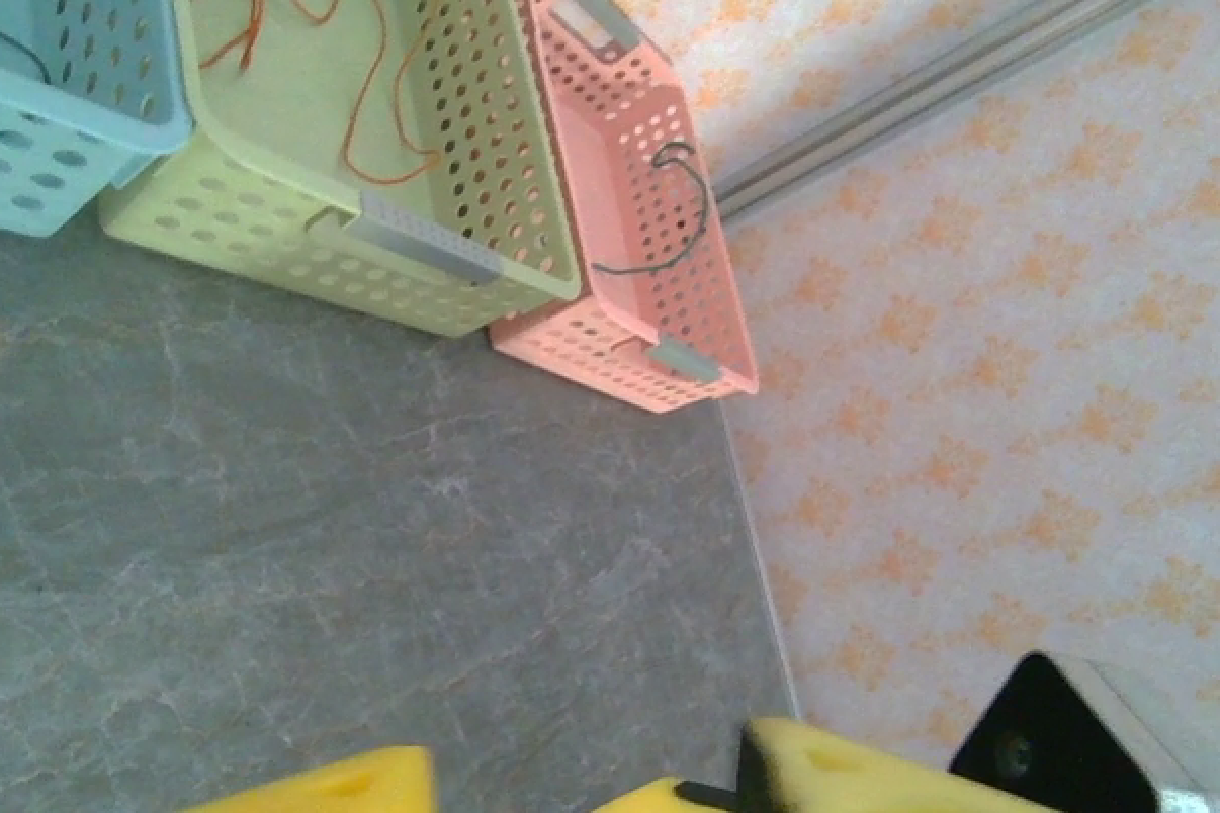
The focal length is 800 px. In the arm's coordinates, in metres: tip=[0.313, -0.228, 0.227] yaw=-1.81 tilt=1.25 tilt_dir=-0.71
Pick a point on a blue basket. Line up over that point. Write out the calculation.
Blue basket: pixel (29, 150)
Going straight down, the gripper lands: below the picture
Error right in the picture ≈ -0.059 m
Error up in the picture ≈ 0.180 m
Picture right, in the arm's axes = (cos(yaw), sin(yaw)) = (cos(-1.81), sin(-1.81)) = (-0.237, -0.972)
Picture up, in the arm's axes = (-sin(yaw), cos(yaw)) = (0.972, -0.237)
Move = error right * picture right + error up * picture up = -0.059 * (-0.237, -0.972) + 0.180 * (0.972, -0.237) = (0.189, 0.015) m
New position = tip + move = (0.313, -0.228) + (0.189, 0.015) = (0.502, -0.213) m
Length of the move = sqrt(0.189^2 + 0.015^2) = 0.190 m
Lined up before moving (within 0.02 m)? 0.190 >= 0.02, so no
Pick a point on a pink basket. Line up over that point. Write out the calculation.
Pink basket: pixel (658, 342)
Going straight down, the gripper lands: below the picture
Error right in the picture ≈ 0.232 m
Error up in the picture ≈ 0.285 m
Picture right, in the arm's axes = (cos(yaw), sin(yaw)) = (cos(-1.81), sin(-1.81)) = (-0.237, -0.972)
Picture up, in the arm's axes = (-sin(yaw), cos(yaw)) = (0.972, -0.237)
Move = error right * picture right + error up * picture up = 0.232 * (-0.237, -0.972) + 0.285 * (0.972, -0.237) = (0.222, -0.293) m
New position = tip + move = (0.313, -0.228) + (0.222, -0.293) = (0.535, -0.521) m
Length of the move = sqrt(0.222^2 + (-0.293)^2) = 0.368 m
Lined up before moving (within 0.02 m)? 0.368 >= 0.02, so no
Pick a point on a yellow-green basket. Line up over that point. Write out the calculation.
Yellow-green basket: pixel (456, 247)
Going straight down, the gripper lands: below the picture
Error right in the picture ≈ 0.076 m
Error up in the picture ≈ 0.232 m
Picture right, in the arm's axes = (cos(yaw), sin(yaw)) = (cos(-1.81), sin(-1.81)) = (-0.237, -0.972)
Picture up, in the arm's axes = (-sin(yaw), cos(yaw)) = (0.972, -0.237)
Move = error right * picture right + error up * picture up = 0.076 * (-0.237, -0.972) + 0.232 * (0.972, -0.237) = (0.207, -0.129) m
New position = tip + move = (0.313, -0.228) + (0.207, -0.129) = (0.520, -0.357) m
Length of the move = sqrt(0.207^2 + (-0.129)^2) = 0.244 m
Lined up before moving (within 0.02 m)? 0.244 >= 0.02, so no
